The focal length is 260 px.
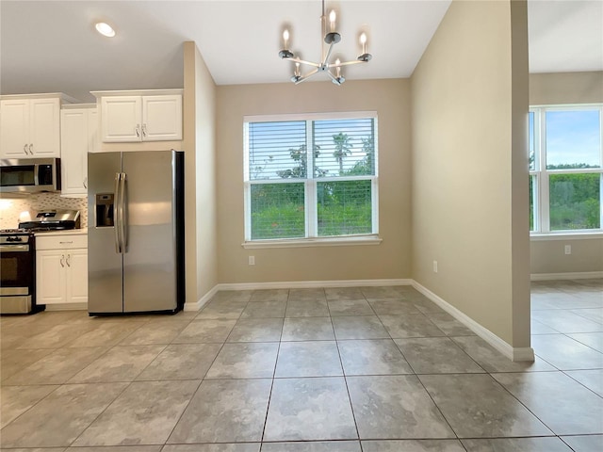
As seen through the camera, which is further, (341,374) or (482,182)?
(482,182)

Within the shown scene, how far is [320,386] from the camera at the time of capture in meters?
1.56

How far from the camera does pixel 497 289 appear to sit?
77.4 inches

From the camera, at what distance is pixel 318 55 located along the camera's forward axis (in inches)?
124

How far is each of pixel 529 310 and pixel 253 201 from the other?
10.3ft

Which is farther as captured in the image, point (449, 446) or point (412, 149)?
point (412, 149)

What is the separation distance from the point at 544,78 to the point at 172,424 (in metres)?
5.87

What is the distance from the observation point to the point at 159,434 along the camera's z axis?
123 cm

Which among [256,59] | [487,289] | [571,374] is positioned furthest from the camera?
[256,59]

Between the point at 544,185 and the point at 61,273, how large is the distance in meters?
6.57

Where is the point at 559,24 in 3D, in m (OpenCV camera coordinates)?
(2.86, -2.23, 2.87)

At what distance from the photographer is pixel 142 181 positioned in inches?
107

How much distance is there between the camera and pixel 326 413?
1337 millimetres

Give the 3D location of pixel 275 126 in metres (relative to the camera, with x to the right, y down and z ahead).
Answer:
(-0.37, -1.44, 3.74)

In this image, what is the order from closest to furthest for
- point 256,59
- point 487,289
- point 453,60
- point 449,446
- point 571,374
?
point 449,446, point 571,374, point 487,289, point 453,60, point 256,59

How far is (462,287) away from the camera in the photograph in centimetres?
244

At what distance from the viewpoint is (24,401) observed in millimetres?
1489

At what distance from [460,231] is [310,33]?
2636mm

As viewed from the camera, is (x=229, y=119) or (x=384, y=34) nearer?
(x=384, y=34)

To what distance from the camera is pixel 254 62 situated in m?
3.25

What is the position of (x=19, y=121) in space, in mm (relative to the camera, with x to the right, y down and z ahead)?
(-3468, -1291, 3180)

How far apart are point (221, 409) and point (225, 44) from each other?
349 centimetres

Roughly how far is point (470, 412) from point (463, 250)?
57.9 inches
